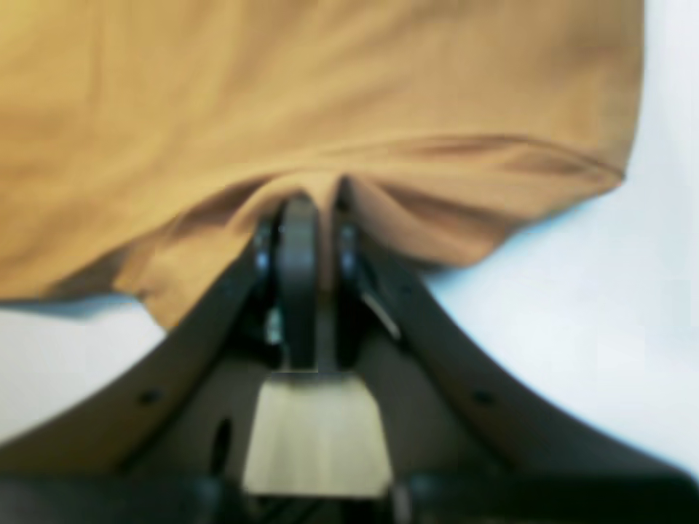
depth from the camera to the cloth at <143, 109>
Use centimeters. Approximately 21.8 cm.
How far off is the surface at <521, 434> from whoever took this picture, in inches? Approximately 2.1 in.
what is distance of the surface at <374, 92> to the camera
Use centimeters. Approximately 16.8 cm.
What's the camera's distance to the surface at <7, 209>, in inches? Approximately 9.2 in.
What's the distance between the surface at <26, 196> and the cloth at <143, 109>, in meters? Approximately 0.095 m.
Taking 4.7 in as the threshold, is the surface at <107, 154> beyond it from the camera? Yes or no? Yes.
